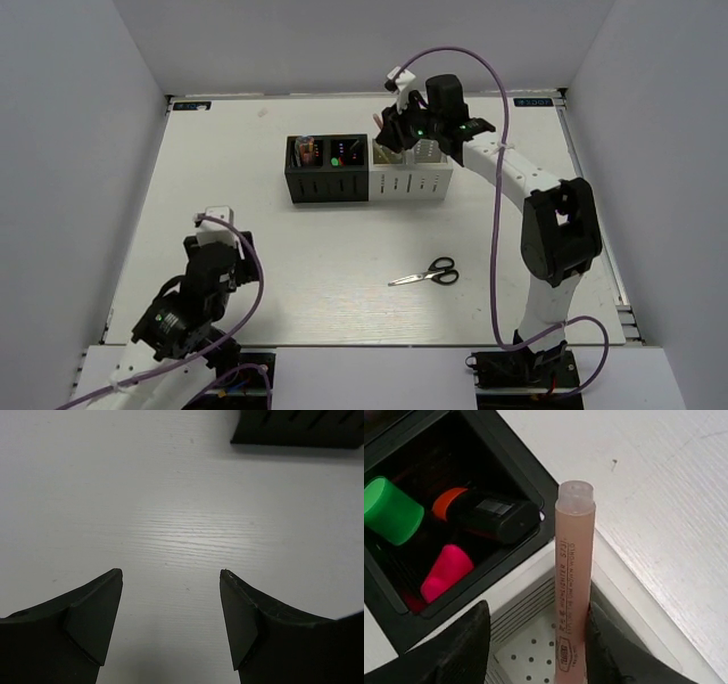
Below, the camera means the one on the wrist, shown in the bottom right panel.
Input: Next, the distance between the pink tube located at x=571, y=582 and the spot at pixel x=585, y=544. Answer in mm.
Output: 15 millimetres
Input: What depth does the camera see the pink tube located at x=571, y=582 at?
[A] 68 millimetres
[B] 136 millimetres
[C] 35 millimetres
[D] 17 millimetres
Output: B
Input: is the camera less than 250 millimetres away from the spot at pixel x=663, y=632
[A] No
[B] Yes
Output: B
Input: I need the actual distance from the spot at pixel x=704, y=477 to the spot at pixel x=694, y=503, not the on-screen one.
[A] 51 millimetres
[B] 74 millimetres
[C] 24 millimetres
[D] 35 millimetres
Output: C
